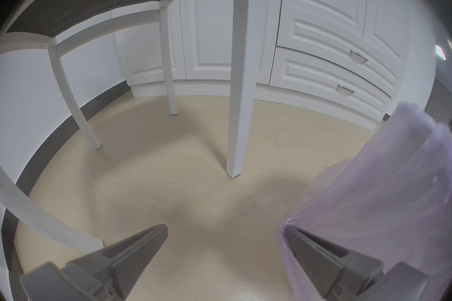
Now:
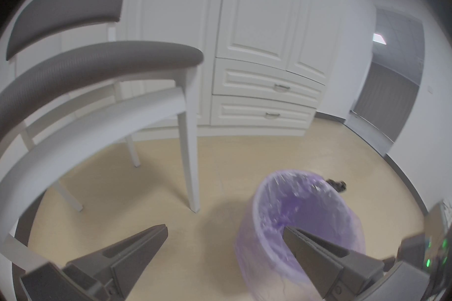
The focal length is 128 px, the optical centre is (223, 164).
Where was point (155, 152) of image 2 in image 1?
[198, 105]
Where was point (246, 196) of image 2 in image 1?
[309, 175]
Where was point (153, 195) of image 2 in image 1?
[181, 145]
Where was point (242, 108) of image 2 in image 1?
[311, 72]
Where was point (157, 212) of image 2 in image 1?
[179, 165]
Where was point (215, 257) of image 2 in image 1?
[244, 256]
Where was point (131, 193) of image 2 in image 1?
[156, 140]
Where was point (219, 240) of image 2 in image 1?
[258, 230]
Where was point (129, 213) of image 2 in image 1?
[145, 160]
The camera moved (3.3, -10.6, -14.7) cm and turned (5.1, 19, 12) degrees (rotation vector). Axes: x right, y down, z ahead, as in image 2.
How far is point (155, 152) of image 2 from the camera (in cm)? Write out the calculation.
Same point in image 1: (198, 105)
Lens distortion: too large to triangulate
Depth ≈ 63.2 cm
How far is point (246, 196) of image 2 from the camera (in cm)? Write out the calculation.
Same point in image 1: (309, 175)
Lens distortion: too large to triangulate
Depth ≈ 49.9 cm
